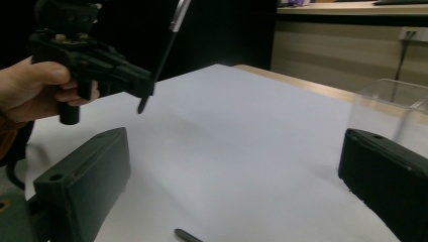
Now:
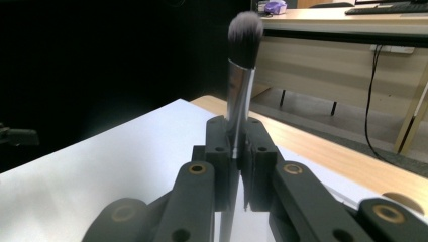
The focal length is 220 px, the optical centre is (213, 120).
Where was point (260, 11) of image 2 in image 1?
[283, 3]
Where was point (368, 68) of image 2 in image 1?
[396, 57]
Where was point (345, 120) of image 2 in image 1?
hidden
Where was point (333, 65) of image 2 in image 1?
[358, 55]
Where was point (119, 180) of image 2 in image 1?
[176, 117]
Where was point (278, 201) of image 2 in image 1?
on the gripper
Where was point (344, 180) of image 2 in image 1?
hidden
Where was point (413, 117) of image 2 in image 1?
out of view
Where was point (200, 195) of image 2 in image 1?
on the gripper
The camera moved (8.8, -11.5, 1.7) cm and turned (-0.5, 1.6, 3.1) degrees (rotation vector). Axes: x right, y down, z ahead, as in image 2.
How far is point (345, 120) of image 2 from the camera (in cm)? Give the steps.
Same point in image 1: hidden, so can't triangulate
Estimated depth: about 163.6 cm
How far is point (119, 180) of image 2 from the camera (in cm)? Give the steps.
Same point in image 1: (176, 117)
Lens distortion: small
Without the rotation = (176, 117) rotated by (0.5, -1.6, -3.1) degrees = (169, 117)
Parallax in y = 117 - 180 = -63 px
Pixels from centre = 117 - 120 = -3 px
Depth = (focal length * move down - pixels from centre * move ahead) / parallax = (220 * (-11.5) - (-3) * 1.7) / (-63) = (-2530 - (-5.1)) / (-63) = -2524.9 / (-63) = 40.1 cm
